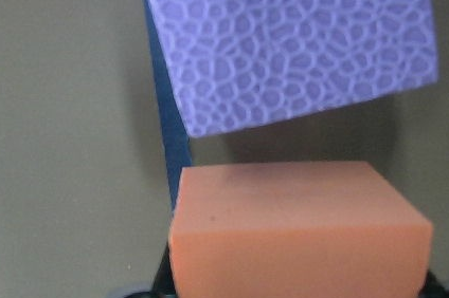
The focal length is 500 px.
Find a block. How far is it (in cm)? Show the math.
Pixel: (300, 259)
Endpoints: (174, 275), (425, 275)
Span in pixels = 425 - 174 = 251 px
Actual span ≈ 5.7 cm
Distance = focal length * actual span / span in pixels = 500 * 5.7 / 251 = 11.4 cm
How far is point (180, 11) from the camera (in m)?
0.103
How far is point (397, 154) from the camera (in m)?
0.182
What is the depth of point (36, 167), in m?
0.181
